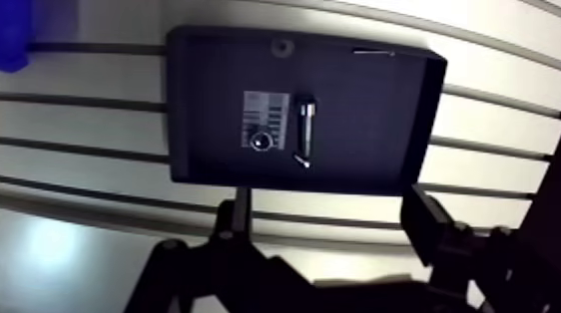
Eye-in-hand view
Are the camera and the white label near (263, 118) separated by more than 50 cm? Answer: No.
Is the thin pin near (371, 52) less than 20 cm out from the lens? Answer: No.
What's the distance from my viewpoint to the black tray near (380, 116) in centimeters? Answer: 31
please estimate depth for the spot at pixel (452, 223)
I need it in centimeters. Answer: 14
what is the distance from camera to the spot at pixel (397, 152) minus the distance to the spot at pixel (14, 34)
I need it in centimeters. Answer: 9
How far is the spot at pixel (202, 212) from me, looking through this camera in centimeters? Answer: 37
